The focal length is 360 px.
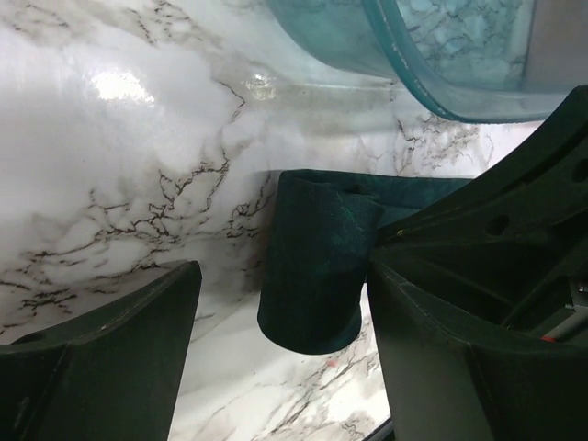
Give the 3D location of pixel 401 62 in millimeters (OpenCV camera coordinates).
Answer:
(27, -41, 90)

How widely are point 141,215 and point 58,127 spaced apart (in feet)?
0.128

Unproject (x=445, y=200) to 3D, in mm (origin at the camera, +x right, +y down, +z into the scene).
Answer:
(67, -11, 161)

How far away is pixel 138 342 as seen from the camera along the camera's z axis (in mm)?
94

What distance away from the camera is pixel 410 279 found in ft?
0.599

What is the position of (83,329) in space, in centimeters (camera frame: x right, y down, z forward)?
(-4.8, 2.4, 8.1)

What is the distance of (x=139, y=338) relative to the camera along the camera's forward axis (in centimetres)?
9.5

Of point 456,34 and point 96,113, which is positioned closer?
point 96,113

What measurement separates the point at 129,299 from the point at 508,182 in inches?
5.47

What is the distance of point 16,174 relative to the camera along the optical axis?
4.21 inches

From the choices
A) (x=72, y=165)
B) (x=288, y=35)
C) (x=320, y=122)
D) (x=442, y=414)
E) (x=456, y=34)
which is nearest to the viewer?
(x=442, y=414)

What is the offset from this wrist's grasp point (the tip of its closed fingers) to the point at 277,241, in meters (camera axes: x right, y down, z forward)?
(-0.002, -0.012, 0.007)

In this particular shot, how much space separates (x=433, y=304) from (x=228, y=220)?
9.6 cm

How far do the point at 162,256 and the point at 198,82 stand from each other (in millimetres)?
70

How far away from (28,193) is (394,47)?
0.374 ft

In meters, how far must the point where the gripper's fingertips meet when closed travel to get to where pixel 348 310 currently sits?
0.035

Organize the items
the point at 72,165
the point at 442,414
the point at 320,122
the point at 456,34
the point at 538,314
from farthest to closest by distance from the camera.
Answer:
the point at 456,34
the point at 320,122
the point at 538,314
the point at 72,165
the point at 442,414

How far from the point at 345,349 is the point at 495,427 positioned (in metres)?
0.191

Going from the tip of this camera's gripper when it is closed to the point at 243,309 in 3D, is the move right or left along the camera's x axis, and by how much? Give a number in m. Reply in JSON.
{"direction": "left", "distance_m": 0.020}

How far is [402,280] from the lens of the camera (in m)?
0.117

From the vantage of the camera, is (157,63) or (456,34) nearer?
(157,63)

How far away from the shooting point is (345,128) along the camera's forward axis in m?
0.199

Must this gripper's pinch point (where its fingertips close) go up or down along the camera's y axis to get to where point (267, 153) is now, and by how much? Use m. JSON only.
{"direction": "up", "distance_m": 0.052}

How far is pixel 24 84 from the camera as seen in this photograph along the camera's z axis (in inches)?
4.10

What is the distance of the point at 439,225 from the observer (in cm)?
15.5

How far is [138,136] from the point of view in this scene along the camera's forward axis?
12.8cm
